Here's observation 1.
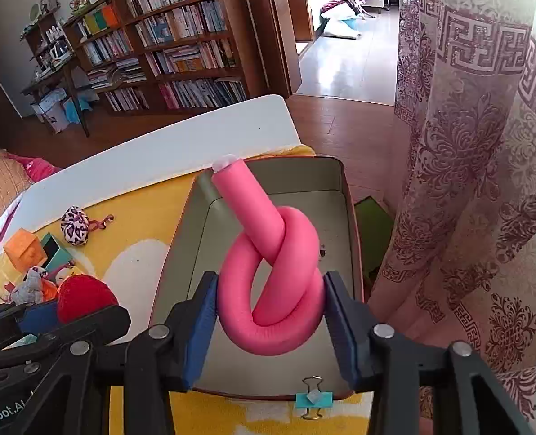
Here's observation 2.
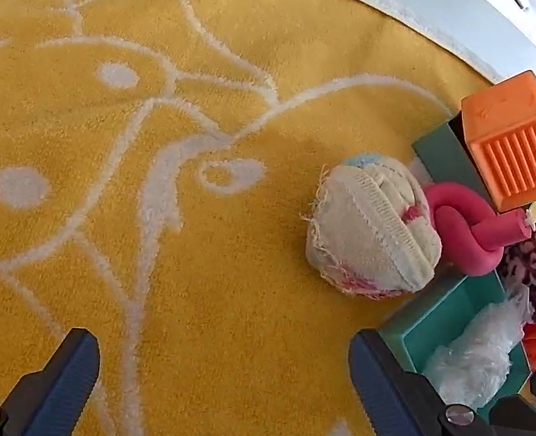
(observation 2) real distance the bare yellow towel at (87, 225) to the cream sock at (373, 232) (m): 0.114
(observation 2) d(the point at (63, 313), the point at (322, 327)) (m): 0.113
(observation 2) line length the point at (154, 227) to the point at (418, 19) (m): 0.276
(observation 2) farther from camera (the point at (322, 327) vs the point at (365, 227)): point at (322, 327)
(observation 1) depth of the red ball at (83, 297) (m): 0.128
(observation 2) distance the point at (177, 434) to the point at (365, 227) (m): 0.111
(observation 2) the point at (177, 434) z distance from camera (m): 0.140
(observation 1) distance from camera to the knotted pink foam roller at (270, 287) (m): 0.105
